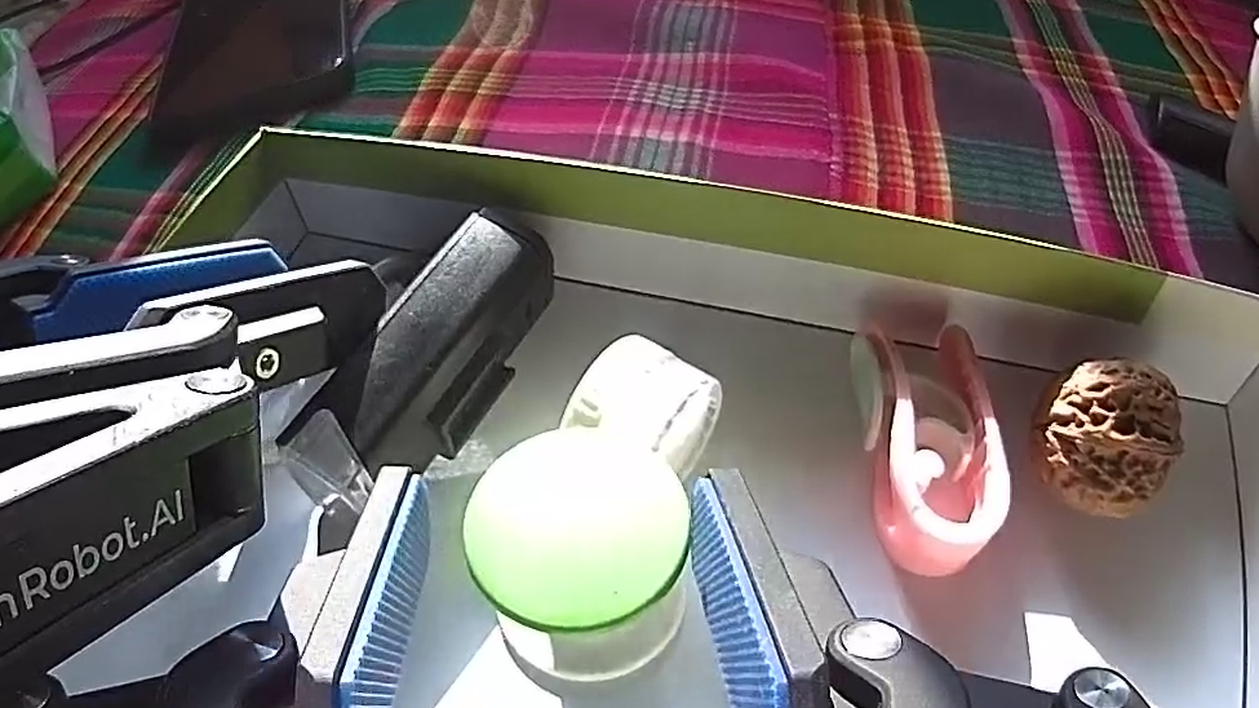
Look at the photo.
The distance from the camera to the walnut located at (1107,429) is 11 cm.
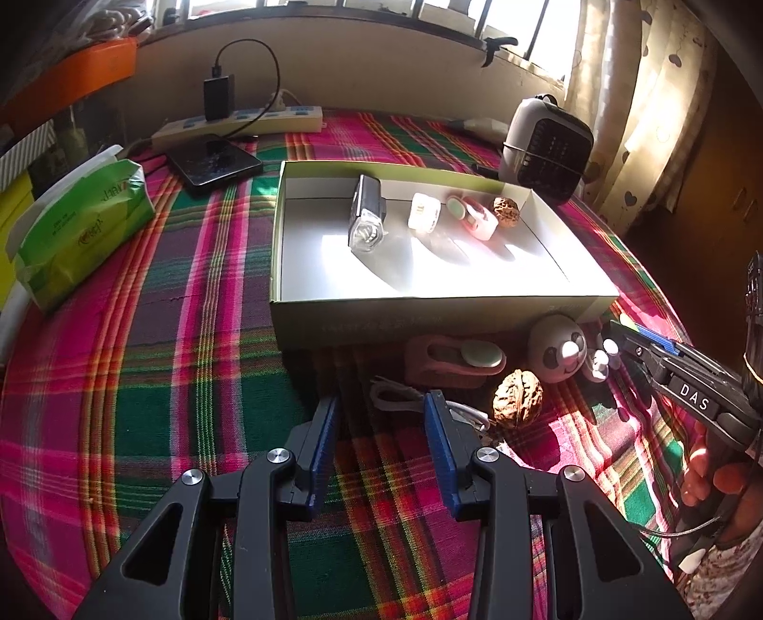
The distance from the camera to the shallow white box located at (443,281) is 19 cm.
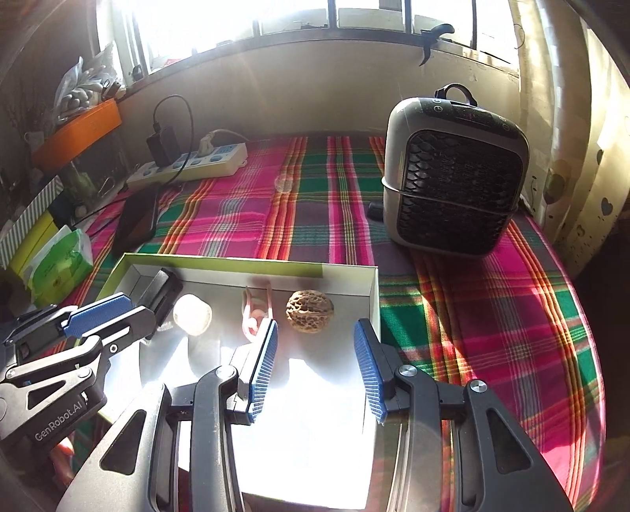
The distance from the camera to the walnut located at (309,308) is 15 cm.
